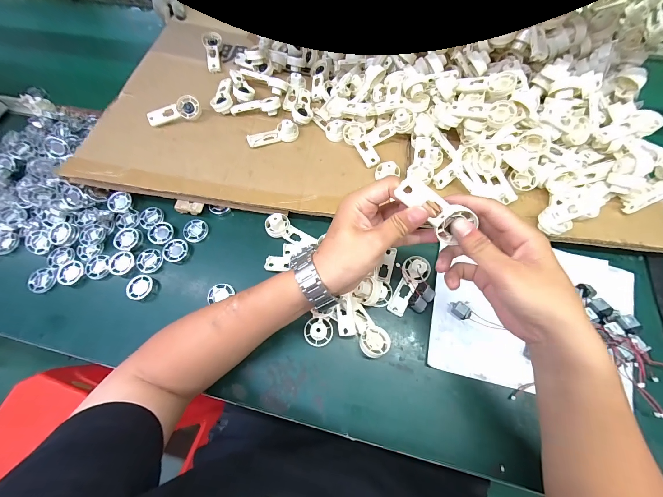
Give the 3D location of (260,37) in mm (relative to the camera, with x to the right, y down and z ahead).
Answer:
(-156, -463, 616)

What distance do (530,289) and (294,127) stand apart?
448 mm

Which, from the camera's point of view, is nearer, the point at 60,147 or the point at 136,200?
the point at 136,200

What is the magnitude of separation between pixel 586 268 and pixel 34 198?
0.90 m

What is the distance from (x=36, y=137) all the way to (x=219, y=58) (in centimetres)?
39.9

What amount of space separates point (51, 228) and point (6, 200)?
120 millimetres

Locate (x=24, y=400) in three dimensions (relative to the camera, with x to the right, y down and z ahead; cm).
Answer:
(-66.3, 32.8, 60.5)

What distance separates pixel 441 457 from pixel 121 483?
1.076ft

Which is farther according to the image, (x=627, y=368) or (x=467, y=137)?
(x=467, y=137)

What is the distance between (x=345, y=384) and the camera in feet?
1.23

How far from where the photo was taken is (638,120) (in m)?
0.42

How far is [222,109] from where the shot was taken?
0.53 meters

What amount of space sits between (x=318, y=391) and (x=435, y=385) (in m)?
0.15

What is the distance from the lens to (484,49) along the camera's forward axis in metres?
0.45

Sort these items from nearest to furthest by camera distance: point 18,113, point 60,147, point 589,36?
1. point 589,36
2. point 60,147
3. point 18,113

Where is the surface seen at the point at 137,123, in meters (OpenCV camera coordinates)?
(-0.356, -0.229, 0.515)

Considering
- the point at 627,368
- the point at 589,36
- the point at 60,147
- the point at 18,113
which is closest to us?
the point at 627,368

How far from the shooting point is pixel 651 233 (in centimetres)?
39.9

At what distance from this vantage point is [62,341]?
42.0 centimetres

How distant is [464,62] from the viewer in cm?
47.2

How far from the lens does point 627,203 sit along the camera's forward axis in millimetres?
413

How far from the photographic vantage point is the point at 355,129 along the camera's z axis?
1.654 feet

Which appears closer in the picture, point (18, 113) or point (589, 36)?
point (589, 36)
